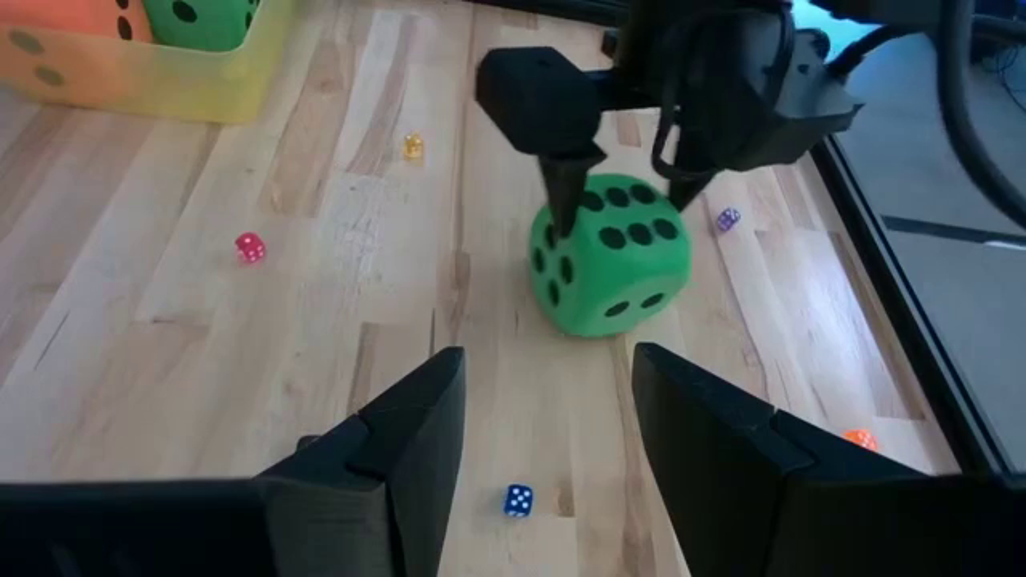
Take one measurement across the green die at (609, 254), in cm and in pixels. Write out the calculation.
True size: about 10.3 cm
Opposite edges: (539, 301), (675, 210)
Size in pixels = sqrt((675 - 539)^2 + (301 - 210)^2) = 164 px
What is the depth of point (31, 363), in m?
0.280
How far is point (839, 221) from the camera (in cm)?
46.9
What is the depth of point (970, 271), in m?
1.790
